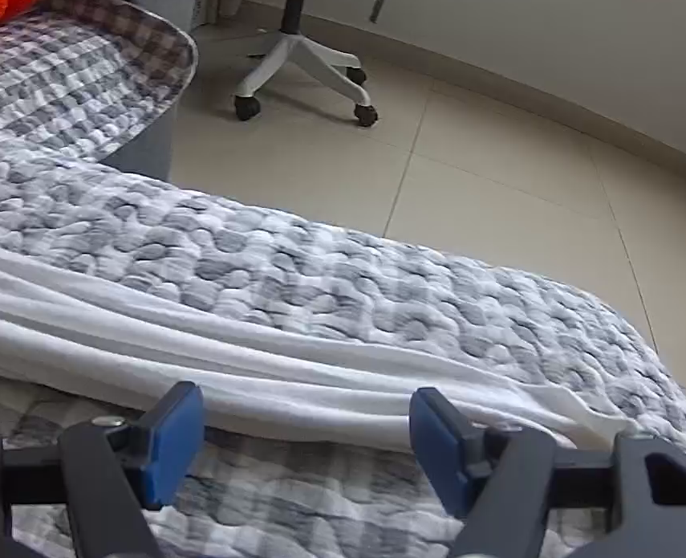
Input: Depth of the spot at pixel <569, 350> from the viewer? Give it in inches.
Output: 12.7 inches
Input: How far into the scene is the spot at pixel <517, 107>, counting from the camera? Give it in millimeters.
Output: 2038 millimeters
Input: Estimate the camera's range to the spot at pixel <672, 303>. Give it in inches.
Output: 49.2 inches
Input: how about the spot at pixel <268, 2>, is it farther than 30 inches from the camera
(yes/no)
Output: yes
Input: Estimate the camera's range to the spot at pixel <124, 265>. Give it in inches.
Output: 11.2 inches
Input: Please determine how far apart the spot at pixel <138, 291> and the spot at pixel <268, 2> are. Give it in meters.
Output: 2.042 meters
